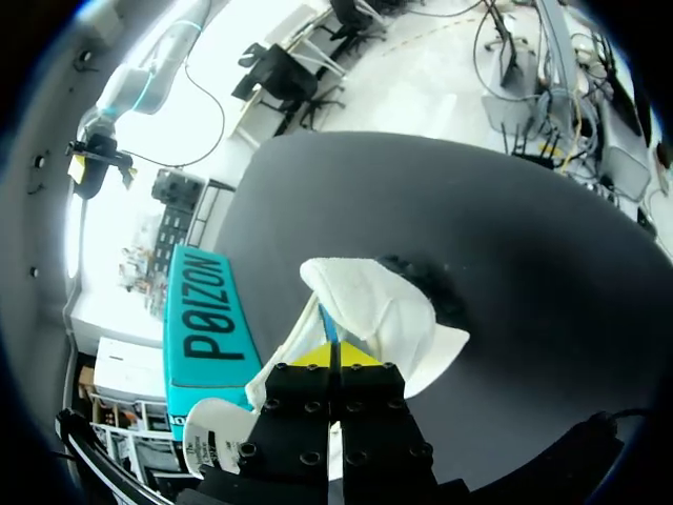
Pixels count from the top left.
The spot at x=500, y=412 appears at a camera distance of ten centimetres.
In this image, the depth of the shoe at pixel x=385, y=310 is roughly twelve centimetres.
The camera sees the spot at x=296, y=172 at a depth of forty centimetres.
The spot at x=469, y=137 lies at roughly eighty-eight centimetres from the camera.
